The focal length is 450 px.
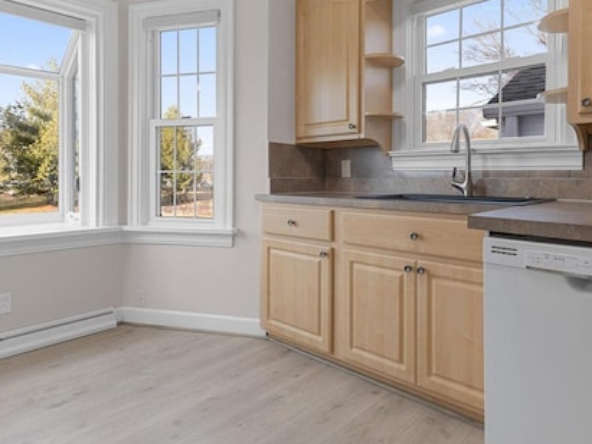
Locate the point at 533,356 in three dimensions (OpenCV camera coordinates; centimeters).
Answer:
(62, 35, 116)

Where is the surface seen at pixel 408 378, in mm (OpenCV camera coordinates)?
(518, 709, 2083)

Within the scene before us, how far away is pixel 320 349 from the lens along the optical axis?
8.31ft

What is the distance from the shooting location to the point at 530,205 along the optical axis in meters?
1.76

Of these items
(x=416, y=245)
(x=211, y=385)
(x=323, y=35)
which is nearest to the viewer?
(x=416, y=245)

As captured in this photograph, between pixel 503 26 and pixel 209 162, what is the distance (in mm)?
2068

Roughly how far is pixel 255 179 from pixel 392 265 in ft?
4.15

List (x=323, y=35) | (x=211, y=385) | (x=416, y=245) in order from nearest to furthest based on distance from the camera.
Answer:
(x=416, y=245)
(x=211, y=385)
(x=323, y=35)

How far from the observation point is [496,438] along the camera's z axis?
1257 millimetres

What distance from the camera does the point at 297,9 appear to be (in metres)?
3.02

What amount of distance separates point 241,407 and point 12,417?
0.98 m

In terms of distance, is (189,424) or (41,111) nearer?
(189,424)

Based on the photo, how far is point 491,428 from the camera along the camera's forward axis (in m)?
1.27

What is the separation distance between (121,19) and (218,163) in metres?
1.27

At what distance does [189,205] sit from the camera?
3309mm

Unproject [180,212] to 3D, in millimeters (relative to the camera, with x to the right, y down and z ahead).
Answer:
(-816, -76, 3334)

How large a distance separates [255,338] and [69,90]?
7.21 feet

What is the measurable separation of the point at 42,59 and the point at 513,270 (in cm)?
334

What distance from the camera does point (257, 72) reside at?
116 inches

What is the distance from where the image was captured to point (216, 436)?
194cm

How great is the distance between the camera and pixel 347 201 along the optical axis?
2317 mm

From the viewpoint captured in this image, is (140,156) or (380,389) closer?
(380,389)

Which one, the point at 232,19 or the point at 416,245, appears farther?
the point at 232,19
